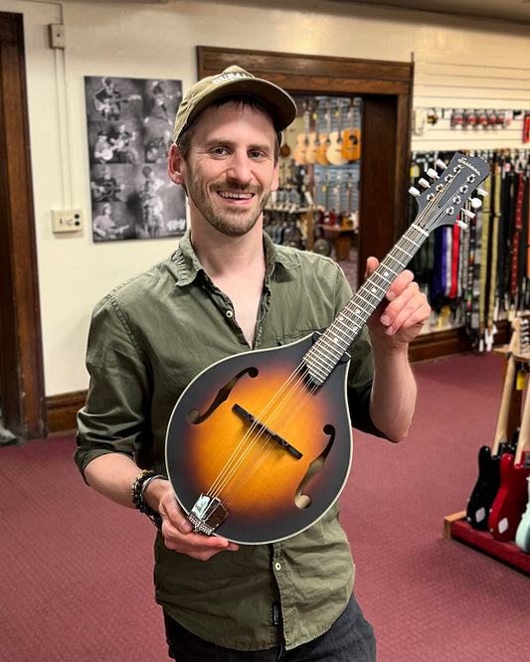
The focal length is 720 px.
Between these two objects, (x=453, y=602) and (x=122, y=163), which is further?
(x=122, y=163)

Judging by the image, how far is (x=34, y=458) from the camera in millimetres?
4117

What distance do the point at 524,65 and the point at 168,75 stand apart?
3535 millimetres

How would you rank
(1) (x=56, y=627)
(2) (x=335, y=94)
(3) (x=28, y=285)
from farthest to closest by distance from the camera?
1. (2) (x=335, y=94)
2. (3) (x=28, y=285)
3. (1) (x=56, y=627)

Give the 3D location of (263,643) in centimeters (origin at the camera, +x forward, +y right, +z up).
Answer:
(123, 0, -53)

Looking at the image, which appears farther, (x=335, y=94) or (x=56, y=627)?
(x=335, y=94)

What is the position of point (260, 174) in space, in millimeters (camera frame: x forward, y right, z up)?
(1195, -8, 258)

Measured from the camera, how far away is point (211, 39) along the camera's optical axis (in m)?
4.58

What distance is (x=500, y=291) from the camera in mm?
6344

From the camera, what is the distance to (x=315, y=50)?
5047 mm

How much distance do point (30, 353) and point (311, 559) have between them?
3.38 metres

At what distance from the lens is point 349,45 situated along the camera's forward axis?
5.21 m

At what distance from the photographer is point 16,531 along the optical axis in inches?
130

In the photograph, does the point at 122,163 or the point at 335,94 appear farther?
the point at 335,94

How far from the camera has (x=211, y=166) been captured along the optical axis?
1.18 metres

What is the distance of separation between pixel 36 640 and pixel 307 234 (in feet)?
19.8

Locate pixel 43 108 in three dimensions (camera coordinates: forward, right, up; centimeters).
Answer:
(409, -125, 125)

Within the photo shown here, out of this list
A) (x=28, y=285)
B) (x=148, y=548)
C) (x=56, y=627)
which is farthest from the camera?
(x=28, y=285)

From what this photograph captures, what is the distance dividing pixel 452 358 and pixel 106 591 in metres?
4.24

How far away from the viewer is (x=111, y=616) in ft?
8.71

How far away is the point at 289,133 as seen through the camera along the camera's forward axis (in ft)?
30.3

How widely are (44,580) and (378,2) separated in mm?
4398

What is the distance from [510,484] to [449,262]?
3.11 m
